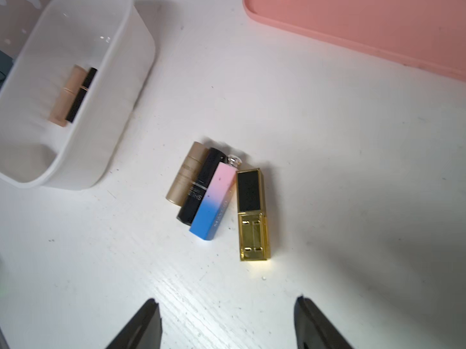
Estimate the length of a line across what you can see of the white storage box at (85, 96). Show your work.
Real size ≈ 16.5 cm
Endpoints: (14, 64), (128, 116)
Size in the image = sqrt((128 - 14)^2 + (116 - 64)^2) = 125 px
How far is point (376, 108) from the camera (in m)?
0.196
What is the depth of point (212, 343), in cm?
19.4
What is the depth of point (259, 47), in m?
0.251
